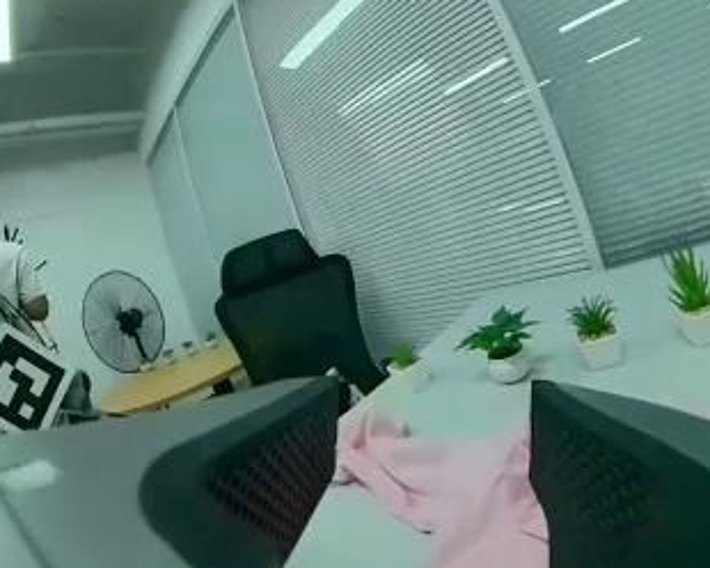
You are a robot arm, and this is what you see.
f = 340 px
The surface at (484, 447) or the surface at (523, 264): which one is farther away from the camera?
The surface at (523, 264)
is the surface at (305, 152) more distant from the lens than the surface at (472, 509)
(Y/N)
Y
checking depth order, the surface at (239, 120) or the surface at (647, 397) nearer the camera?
The surface at (647, 397)
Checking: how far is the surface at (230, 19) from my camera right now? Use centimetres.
148.7 centimeters
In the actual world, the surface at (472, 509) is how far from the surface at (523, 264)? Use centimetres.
72.6 centimeters
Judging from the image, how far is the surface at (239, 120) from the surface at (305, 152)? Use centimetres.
58.2 centimeters
